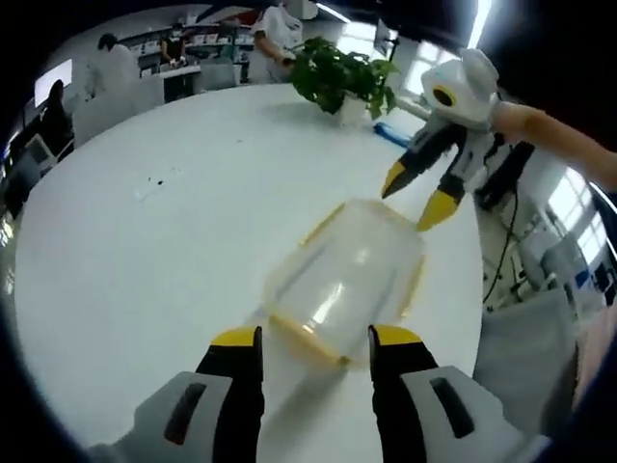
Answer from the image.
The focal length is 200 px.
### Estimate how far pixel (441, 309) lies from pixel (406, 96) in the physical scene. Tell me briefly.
About 442.2 centimeters.

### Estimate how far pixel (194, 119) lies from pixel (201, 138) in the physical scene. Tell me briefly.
About 17.2 centimeters.

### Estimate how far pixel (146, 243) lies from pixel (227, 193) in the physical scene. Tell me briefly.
About 14.8 centimeters.

